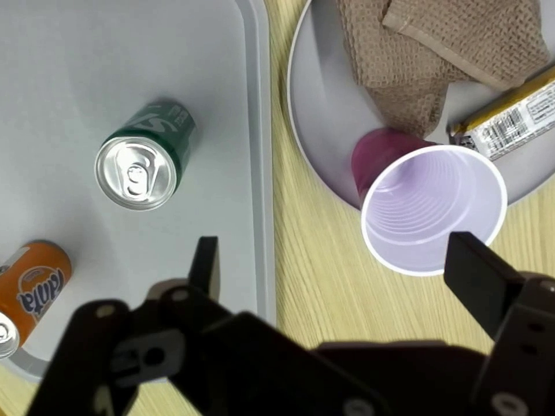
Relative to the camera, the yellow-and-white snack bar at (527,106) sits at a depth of thirty-five centimetres.
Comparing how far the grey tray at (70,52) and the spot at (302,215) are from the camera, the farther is the spot at (302,215).
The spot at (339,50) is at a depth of thirty-five centimetres.
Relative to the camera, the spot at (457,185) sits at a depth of thirty-two centimetres.
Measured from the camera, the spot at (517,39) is twenty-nine centimetres away.
